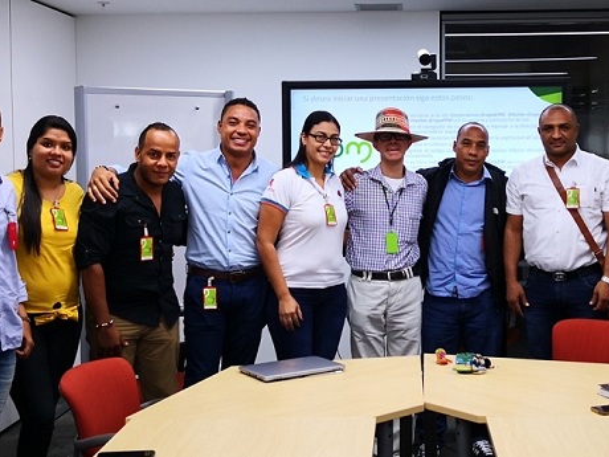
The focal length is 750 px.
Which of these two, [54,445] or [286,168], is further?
[54,445]

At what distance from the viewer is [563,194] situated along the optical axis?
12.9 ft

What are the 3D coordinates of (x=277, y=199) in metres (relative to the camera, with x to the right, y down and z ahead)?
(-0.13, -0.14, 3.62)

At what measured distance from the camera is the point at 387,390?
2732mm

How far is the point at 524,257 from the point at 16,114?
3.67 metres

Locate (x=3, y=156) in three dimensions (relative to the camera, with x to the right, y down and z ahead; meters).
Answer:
(-2.10, -0.50, 5.20)

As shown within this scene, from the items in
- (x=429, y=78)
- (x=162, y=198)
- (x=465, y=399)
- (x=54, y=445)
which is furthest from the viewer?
(x=429, y=78)

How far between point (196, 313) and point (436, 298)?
1.31 metres

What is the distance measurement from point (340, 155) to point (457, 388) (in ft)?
10.6

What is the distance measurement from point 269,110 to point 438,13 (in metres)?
1.68

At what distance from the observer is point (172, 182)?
3.74 metres

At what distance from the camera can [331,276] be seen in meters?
3.72

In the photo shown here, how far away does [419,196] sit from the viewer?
13.1 ft

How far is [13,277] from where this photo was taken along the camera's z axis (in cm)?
308

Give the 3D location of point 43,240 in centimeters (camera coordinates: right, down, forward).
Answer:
(-114, 5, 327)

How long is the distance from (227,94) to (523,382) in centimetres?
319

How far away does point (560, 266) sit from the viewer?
3897 millimetres

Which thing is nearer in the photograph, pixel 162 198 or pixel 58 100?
pixel 162 198

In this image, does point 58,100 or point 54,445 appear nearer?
point 54,445

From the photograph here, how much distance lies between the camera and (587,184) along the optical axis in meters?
3.91

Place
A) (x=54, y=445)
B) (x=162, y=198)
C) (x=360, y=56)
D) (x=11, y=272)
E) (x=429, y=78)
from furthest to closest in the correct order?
(x=360, y=56), (x=429, y=78), (x=54, y=445), (x=162, y=198), (x=11, y=272)

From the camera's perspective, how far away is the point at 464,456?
267cm

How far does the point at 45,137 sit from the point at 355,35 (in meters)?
3.75
